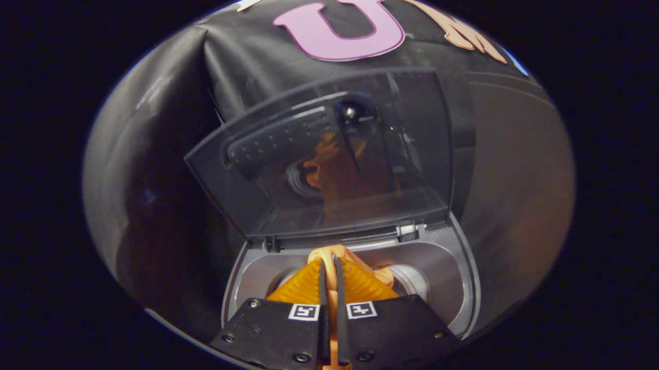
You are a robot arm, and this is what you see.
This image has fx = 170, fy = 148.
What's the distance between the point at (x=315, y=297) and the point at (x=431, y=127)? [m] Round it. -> I'd say 0.20 meters.
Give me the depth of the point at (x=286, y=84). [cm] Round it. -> Approximately 32 centimeters.
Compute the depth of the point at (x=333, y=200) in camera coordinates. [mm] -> I'd say 226 millimeters.
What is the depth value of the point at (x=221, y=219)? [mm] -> It's roughly 349 millimeters from the lens.
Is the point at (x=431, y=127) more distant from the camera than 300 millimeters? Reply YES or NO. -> NO.
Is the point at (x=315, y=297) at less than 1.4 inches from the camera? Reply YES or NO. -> NO.
